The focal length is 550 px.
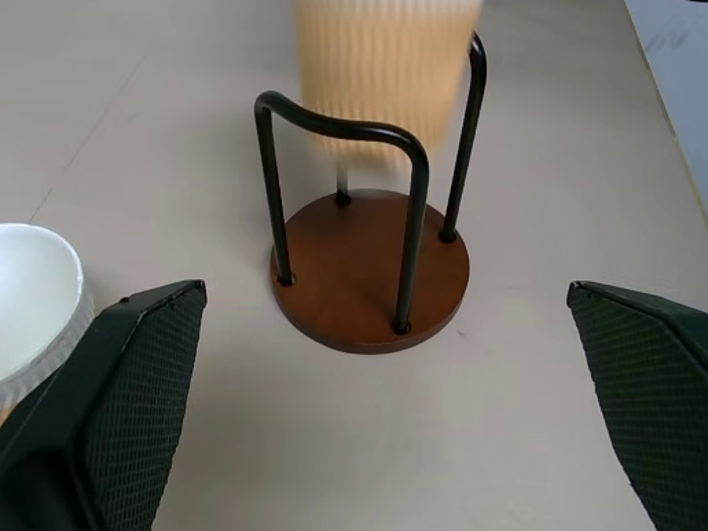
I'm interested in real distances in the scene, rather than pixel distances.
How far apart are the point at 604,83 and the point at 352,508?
0.33 m

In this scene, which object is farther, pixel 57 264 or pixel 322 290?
pixel 322 290

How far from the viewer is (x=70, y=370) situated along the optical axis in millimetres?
65

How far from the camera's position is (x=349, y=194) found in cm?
30.8

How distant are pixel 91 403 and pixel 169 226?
0.26m

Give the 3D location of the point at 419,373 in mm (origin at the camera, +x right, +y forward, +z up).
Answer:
(30, 252, -49)

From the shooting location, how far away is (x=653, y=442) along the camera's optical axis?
81 millimetres

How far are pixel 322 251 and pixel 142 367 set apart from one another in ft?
0.70

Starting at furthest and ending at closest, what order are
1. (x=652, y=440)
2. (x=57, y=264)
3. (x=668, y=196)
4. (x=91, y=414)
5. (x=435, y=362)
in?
(x=668, y=196) > (x=435, y=362) > (x=57, y=264) > (x=652, y=440) > (x=91, y=414)

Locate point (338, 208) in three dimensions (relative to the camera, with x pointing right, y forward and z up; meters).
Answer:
(-0.009, 0.302, 0.032)

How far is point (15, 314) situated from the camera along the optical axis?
20.8cm

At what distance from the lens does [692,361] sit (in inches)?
2.83

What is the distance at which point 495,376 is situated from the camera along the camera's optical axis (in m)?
0.25

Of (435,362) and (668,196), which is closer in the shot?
(435,362)

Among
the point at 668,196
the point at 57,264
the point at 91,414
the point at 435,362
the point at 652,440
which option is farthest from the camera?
the point at 668,196

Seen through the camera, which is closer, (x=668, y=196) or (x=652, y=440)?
(x=652, y=440)

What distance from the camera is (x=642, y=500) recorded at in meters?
0.08

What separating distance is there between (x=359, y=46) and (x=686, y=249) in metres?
0.22

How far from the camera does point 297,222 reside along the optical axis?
296mm

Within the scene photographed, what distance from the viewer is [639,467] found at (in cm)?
8.4

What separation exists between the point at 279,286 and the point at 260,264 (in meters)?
0.03

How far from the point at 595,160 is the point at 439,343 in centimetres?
16.7

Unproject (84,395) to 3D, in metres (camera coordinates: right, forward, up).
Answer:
(-0.031, 0.062, -0.015)
